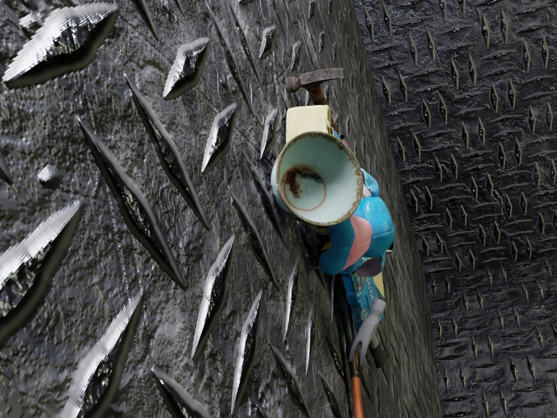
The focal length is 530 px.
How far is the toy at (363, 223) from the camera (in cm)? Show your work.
Edges: (365, 170), (325, 274)
Actual size ≈ 21.5 cm
Size in the image = √((365 - 325)² + (274 - 170)²) = 111 px
Depth = focal length · actual size / size in the image = 530 · 21.5 / 111 = 102.7 cm
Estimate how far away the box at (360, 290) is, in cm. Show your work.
Edges: (343, 271), (356, 332)
Actual size ≈ 13.6 cm
Size in the image = √((356 - 343)² + (332 - 271)²) = 62 px
Depth = focal length · actual size / size in the image = 530 · 13.6 / 62 = 116.3 cm
